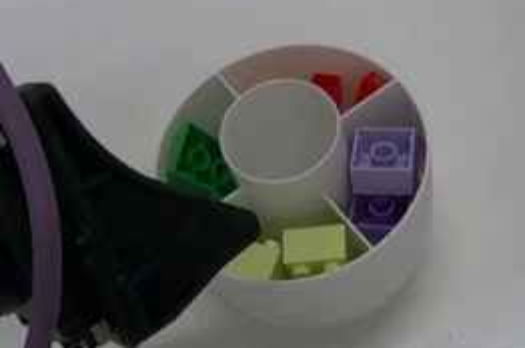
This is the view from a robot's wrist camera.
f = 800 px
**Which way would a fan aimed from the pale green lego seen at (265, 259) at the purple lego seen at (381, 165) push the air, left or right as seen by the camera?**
Right

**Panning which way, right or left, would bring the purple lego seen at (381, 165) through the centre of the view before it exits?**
Right

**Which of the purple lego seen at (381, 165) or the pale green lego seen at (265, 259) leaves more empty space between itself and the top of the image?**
The pale green lego

